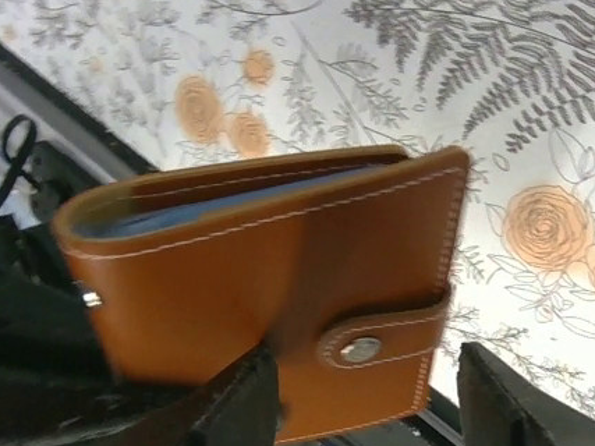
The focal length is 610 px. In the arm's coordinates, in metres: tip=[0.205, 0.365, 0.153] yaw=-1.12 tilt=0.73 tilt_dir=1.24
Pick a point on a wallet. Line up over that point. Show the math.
Wallet: at (276, 252)
Going straight down, the gripper lands at: (374, 350)
Gap right in the picture ≈ -0.004 m
Gap up in the picture ≈ 0.034 m
Picture right, in the arm's axes = (cos(yaw), sin(yaw)) = (cos(-1.12), sin(-1.12)) = (0.436, -0.900)
Picture up, in the arm's axes = (-sin(yaw), cos(yaw)) = (0.900, 0.436)
Move = gap right × picture right + gap up × picture up = -0.004 × (0.436, -0.900) + 0.034 × (0.900, 0.436) = (0.029, 0.018) m
New position = tip + move = (0.205, 0.365) + (0.029, 0.018) = (0.234, 0.383) m
Length of the move = √(0.029² + 0.018²) = 0.034 m
Lined up already (within 0.02 m)? 0.034 ≥ 0.02, so no
